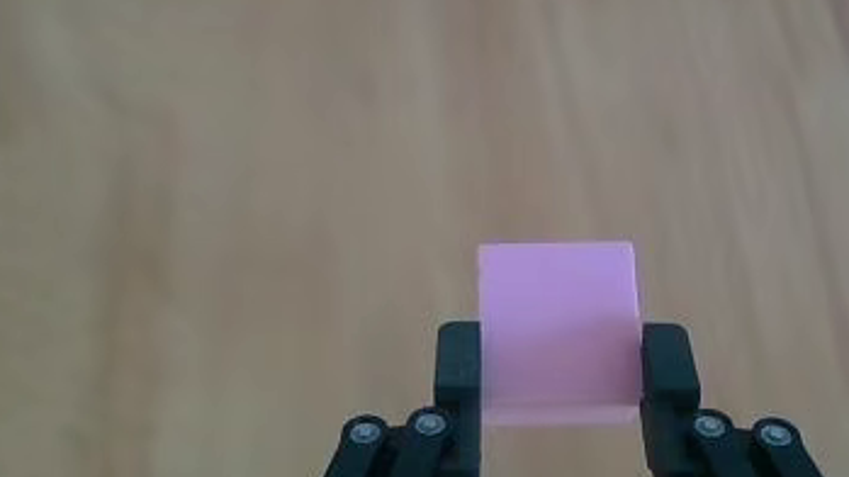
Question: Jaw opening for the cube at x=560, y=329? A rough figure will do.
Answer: Just about 28 millimeters.

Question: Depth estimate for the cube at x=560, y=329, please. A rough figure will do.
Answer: Roughly 171 millimeters.

